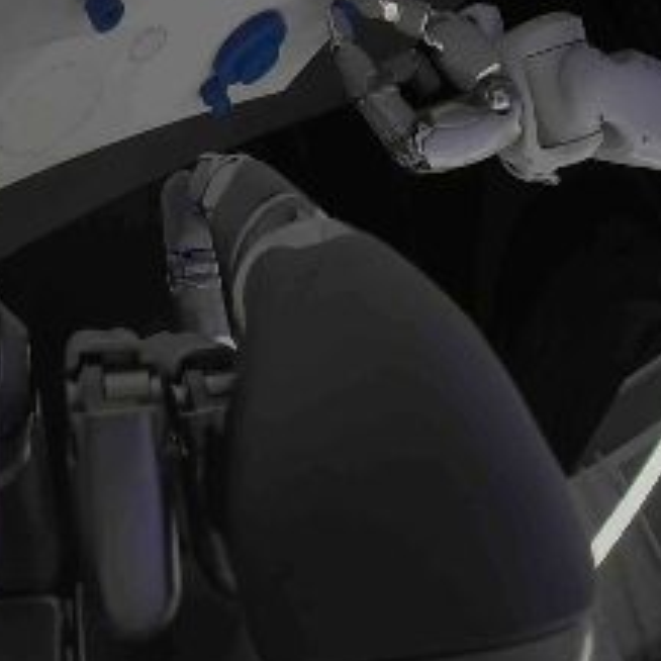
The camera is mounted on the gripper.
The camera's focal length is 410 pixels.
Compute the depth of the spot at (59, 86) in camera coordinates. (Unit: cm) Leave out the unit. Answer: 15.6
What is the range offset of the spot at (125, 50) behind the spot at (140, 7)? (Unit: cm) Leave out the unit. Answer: 2.9
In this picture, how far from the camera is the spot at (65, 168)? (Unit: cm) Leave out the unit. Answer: 23.4
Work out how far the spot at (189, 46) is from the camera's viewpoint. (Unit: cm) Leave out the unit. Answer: 21.8
